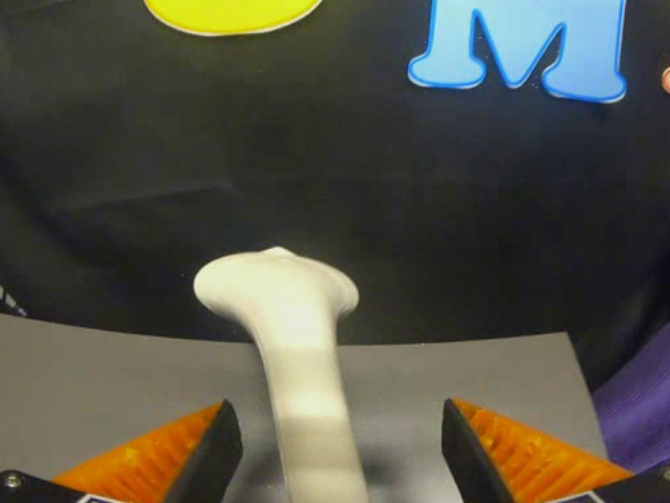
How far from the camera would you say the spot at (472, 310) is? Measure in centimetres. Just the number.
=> 88.6
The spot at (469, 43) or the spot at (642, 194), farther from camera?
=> spot at (642, 194)
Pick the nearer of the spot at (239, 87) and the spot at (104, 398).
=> spot at (104, 398)
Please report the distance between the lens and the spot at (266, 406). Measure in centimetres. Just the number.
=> 23.3
